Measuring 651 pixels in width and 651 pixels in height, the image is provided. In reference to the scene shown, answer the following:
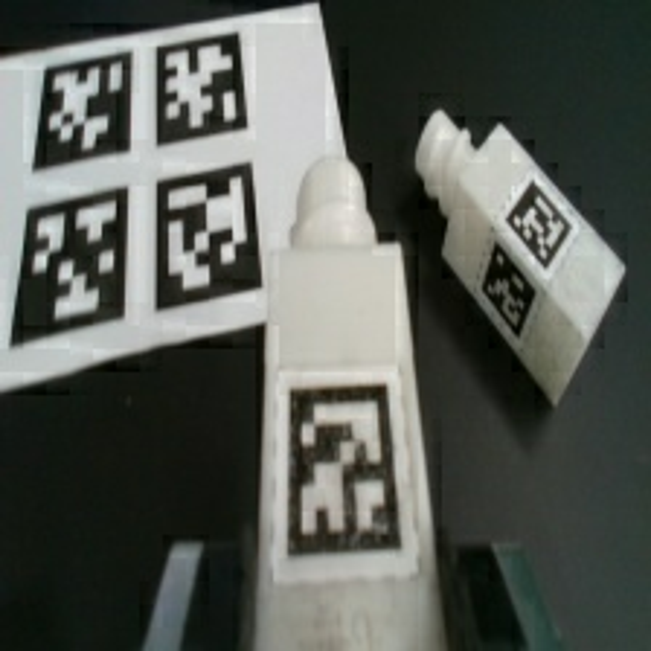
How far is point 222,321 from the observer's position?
206 millimetres

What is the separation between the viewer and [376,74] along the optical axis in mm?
264

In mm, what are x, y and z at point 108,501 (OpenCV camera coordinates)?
(-86, 40, 179)

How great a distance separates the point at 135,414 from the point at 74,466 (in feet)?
0.081

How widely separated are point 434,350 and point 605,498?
0.074m

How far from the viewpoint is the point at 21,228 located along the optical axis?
0.221 metres

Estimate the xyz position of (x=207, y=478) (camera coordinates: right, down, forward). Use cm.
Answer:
(-4.9, 3.5, 18.3)

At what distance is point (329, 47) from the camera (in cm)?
27.0

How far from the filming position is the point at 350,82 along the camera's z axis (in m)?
0.261

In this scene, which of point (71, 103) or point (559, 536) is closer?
point (559, 536)

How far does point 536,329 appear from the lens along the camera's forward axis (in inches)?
7.55

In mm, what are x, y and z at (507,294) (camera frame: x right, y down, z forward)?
(76, -6, 199)

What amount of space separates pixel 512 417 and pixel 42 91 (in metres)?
0.259

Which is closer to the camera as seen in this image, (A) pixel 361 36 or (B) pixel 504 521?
(B) pixel 504 521

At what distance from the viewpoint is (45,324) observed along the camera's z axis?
0.668ft

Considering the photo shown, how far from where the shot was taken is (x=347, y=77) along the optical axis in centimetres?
26.2

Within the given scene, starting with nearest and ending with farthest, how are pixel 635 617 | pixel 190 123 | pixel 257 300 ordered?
pixel 635 617, pixel 257 300, pixel 190 123

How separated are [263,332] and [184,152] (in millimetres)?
77

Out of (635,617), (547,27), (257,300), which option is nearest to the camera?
(635,617)

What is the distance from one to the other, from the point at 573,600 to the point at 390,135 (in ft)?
0.492

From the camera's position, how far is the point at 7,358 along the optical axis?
0.648 ft

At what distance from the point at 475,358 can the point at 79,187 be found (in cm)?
19.6

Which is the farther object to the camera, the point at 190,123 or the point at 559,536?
the point at 190,123
